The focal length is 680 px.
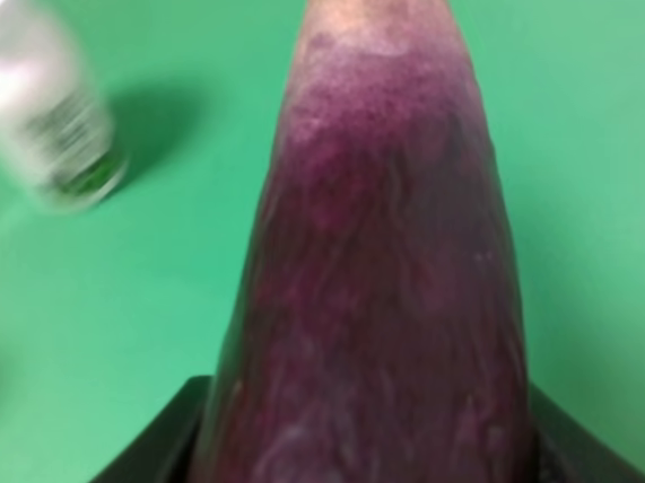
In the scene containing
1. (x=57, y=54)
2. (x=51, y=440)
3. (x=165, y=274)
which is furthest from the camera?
(x=165, y=274)

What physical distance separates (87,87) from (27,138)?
0.127 ft

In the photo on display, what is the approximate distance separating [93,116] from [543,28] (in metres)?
0.31

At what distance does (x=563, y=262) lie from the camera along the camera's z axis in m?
0.40

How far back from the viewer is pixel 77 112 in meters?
0.33

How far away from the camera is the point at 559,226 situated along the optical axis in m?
0.41

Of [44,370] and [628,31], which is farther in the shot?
[628,31]

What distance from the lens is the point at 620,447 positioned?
0.36 meters

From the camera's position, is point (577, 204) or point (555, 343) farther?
point (577, 204)

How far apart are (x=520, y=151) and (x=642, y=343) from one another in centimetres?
13.3

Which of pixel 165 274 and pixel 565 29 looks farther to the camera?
pixel 565 29

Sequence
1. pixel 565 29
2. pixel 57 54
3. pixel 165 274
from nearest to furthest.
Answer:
pixel 57 54, pixel 165 274, pixel 565 29

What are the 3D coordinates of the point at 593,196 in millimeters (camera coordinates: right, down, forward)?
(164, -27, 421)

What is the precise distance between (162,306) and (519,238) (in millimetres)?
208

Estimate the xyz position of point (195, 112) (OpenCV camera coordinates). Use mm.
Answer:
(-78, -80, 425)

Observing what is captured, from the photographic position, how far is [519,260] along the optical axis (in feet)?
1.31

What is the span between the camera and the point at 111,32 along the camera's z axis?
445mm

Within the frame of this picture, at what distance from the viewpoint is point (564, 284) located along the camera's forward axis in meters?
0.40

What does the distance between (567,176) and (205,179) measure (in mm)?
220

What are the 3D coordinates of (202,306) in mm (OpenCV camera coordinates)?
(-65, 35, 373)

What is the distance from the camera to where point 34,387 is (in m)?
0.35

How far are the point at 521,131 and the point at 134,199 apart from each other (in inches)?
9.49

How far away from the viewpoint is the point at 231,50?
0.45 meters
